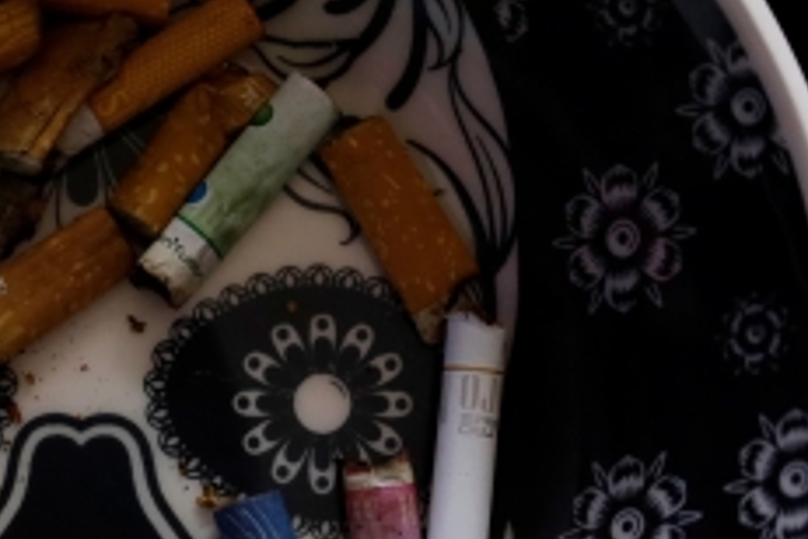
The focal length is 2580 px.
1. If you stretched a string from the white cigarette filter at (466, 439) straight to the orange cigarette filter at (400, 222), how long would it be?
About 25 millimetres
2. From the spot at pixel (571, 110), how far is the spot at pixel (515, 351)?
About 27 millimetres
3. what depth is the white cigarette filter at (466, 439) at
About 278 millimetres
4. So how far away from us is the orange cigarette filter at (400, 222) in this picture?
About 282 millimetres
